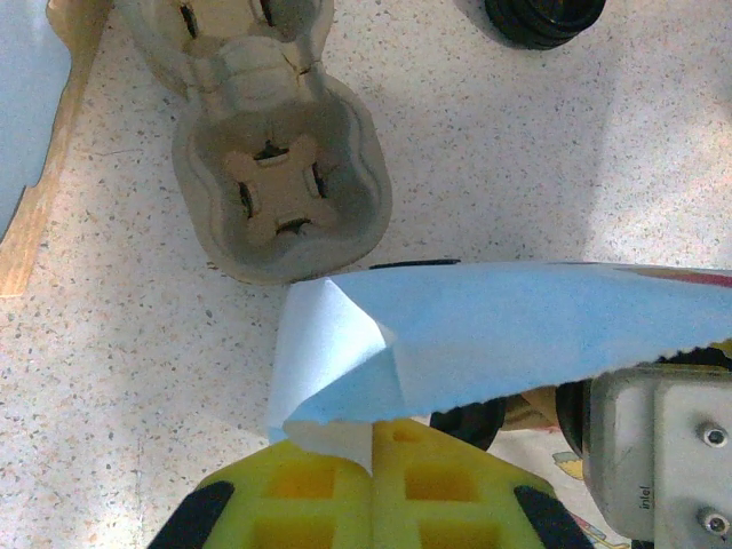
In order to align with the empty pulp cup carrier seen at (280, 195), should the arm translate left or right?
left
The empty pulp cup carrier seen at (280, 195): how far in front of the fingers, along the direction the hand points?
19.2 cm more.
